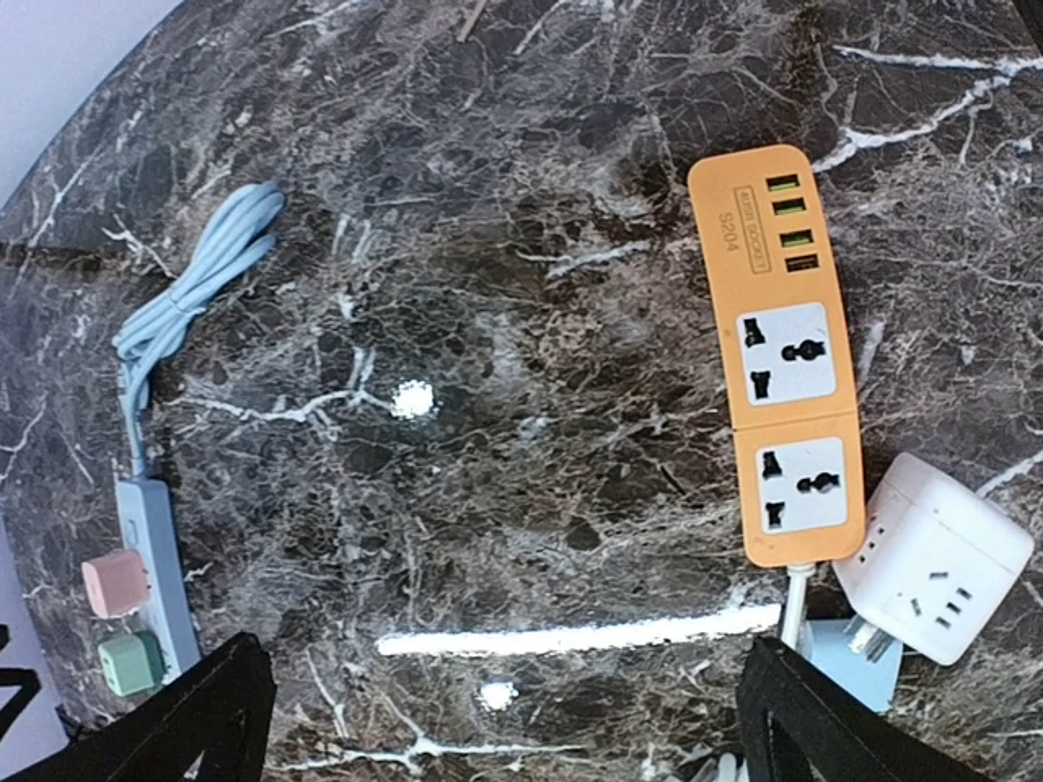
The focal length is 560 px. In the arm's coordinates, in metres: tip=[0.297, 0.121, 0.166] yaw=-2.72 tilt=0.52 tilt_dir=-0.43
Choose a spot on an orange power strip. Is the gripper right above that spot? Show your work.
Orange power strip: pixel (779, 375)
Where the gripper would land: (635, 489)
Gap right in the picture ≈ 0.058 m
Gap up in the picture ≈ 0.052 m
Picture right, in the arm's axes = (cos(yaw), sin(yaw)) = (cos(-2.72), sin(-2.72)) = (-0.912, -0.409)
Picture up, in the arm's axes = (-sin(yaw), cos(yaw)) = (0.409, -0.912)
Move = gap right × picture right + gap up × picture up = 0.058 × (-0.912, -0.409) + 0.052 × (0.409, -0.912) = (-0.032, -0.071) m
Goal = tip + move = (0.297, 0.121) + (-0.032, -0.071) = (0.265, 0.050) m
Length of the move = √((-0.032)² + (-0.071)²) = 0.078 m
Lined up (within 0.02 m)? 0.078 ≥ 0.02, so no
